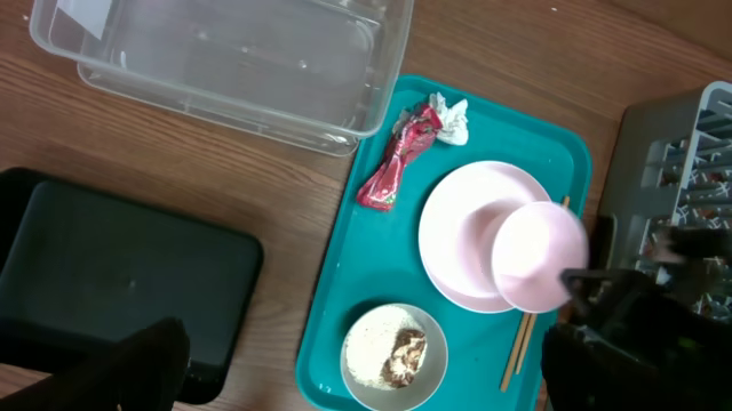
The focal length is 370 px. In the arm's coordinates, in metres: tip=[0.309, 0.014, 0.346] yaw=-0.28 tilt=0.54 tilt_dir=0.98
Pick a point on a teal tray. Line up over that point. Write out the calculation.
Teal tray: at (372, 275)
Spot straight below the gripper: (312, 250)
Error right in the image ~ 0.072 m
Error up in the image ~ -0.029 m
Image right, in the arm's axes = (cos(yaw), sin(yaw)) = (cos(-0.28), sin(-0.28)) = (0.961, -0.276)
Image up, in the arm's axes = (-sin(yaw), cos(yaw)) = (0.276, 0.961)
Move = error right * image right + error up * image up = 0.072 * (0.961, -0.276) + (-0.029) * (0.276, 0.961) = (0.061, -0.048) m
Goal = tip + move = (0.309, 0.014) + (0.061, -0.048) = (0.370, -0.034) m
Length of the move = sqrt(0.061**2 + (-0.048)**2) = 0.078 m
Lined up before moving (within 0.02 m)? 0.078 >= 0.02, so no
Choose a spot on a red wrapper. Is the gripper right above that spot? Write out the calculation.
Red wrapper: at (413, 140)
Spot straight below the gripper: (312, 250)
Error right in the image ~ 0.112 m
Error up in the image ~ 0.130 m
Image right, in the arm's axes = (cos(yaw), sin(yaw)) = (cos(-0.28), sin(-0.28)) = (0.961, -0.276)
Image up, in the arm's axes = (-sin(yaw), cos(yaw)) = (0.276, 0.961)
Move = error right * image right + error up * image up = 0.112 * (0.961, -0.276) + 0.130 * (0.276, 0.961) = (0.144, 0.094) m
Goal = tip + move = (0.309, 0.014) + (0.144, 0.094) = (0.453, 0.108) m
Length of the move = sqrt(0.144**2 + 0.094**2) = 0.172 m
Lined up (within 0.02 m)? 0.172 >= 0.02, so no
